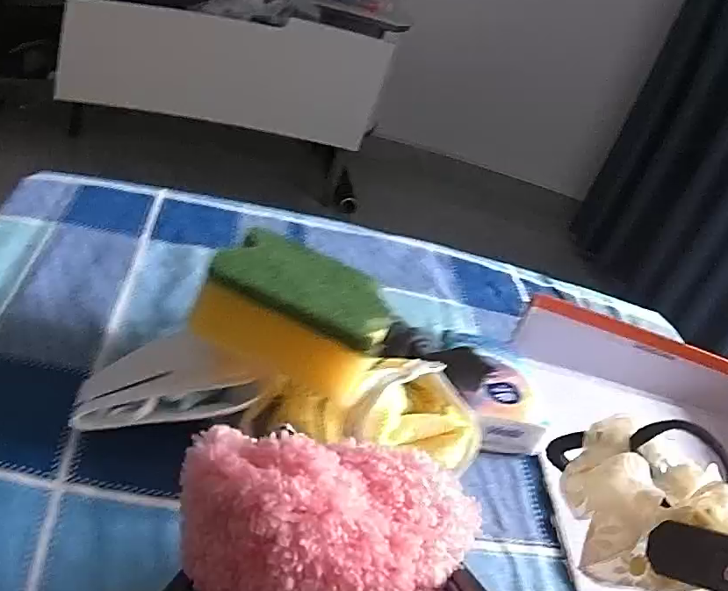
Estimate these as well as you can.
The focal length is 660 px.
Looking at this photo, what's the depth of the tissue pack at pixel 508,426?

Depth: 12.8 in.

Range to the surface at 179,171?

Depth: 53.1 in.

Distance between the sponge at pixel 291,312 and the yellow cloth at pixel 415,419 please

They're about 3.3 in apart.

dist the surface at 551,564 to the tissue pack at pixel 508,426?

That's roughly 2.9 in.

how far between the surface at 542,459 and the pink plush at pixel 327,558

approx 10.4 in

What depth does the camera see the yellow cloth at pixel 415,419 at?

The depth is 10.8 in.

